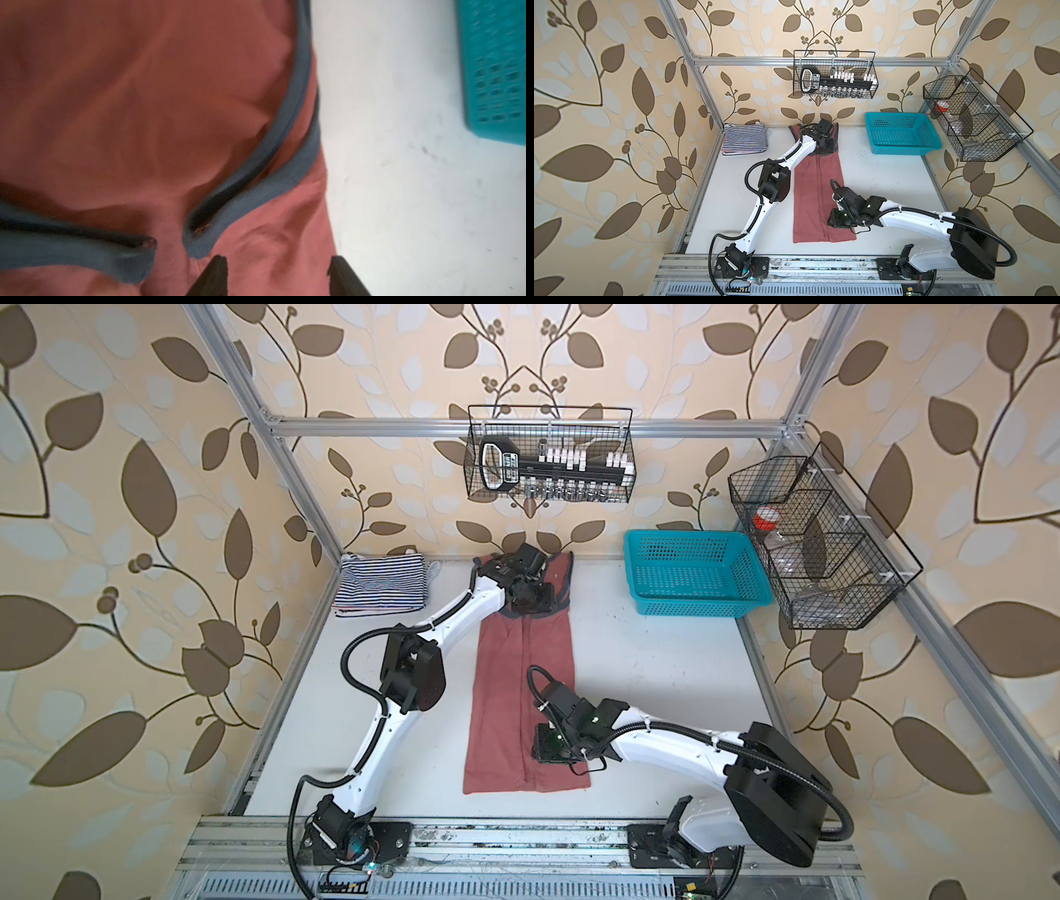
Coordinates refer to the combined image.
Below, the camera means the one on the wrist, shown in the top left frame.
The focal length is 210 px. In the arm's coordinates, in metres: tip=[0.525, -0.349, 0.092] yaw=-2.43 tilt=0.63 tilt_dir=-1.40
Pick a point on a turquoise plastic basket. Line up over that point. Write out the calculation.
Turquoise plastic basket: pixel (520, 54)
Going straight down, the gripper lands at: (245, 228)
Offset right in the image ≈ 0.211 m
Offset up in the image ≈ 0.127 m
Image right, in the arm's axes = (cos(yaw), sin(yaw)) = (cos(-2.43), sin(-2.43)) = (-0.757, -0.653)
Image up, in the arm's axes = (-sin(yaw), cos(yaw)) = (0.653, -0.757)
Move = offset right * image right + offset up * image up = 0.211 * (-0.757, -0.653) + 0.127 * (0.653, -0.757) = (-0.077, -0.234) m
New position = tip + move = (0.525, -0.349) + (-0.077, -0.234) = (0.448, -0.583) m
Distance to move = sqrt((-0.077)^2 + (-0.234)^2) = 0.246 m
Lined up already (within 0.02 m)? 0.246 >= 0.02, so no
